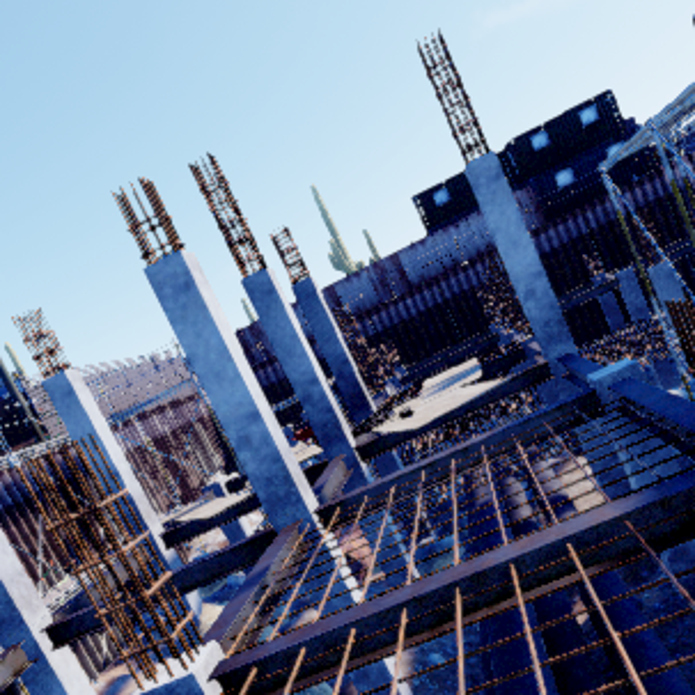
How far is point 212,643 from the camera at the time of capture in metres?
6.12

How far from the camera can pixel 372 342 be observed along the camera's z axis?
4021 centimetres

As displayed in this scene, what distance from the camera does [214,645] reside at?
6111mm

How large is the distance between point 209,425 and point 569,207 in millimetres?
22543

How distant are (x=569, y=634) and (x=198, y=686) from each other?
18.5ft

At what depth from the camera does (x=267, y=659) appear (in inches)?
228

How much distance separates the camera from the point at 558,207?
1612 inches

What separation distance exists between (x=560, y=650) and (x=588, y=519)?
4357 mm

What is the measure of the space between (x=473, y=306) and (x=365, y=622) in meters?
34.6

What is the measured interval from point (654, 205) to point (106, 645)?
32.3 m

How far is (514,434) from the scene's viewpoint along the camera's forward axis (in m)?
10.4

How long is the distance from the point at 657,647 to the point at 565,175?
118 ft

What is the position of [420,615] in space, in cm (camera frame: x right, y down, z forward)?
(57, 209, 541)

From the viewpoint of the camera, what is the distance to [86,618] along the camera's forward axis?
37.4ft

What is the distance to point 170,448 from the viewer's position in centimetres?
3341

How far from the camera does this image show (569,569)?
5424 mm

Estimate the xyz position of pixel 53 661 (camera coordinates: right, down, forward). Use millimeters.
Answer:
(-4751, 5116, 11330)

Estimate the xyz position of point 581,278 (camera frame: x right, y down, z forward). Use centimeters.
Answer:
(1208, -323, 3849)
